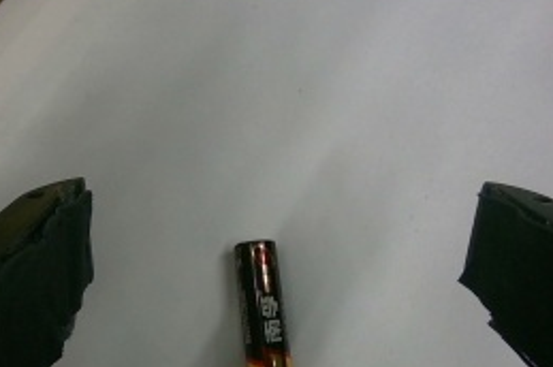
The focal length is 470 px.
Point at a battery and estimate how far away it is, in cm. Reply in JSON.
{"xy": [265, 346], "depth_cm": 13.9}
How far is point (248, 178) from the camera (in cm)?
16.8
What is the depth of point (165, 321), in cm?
15.3
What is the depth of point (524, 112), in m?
0.182
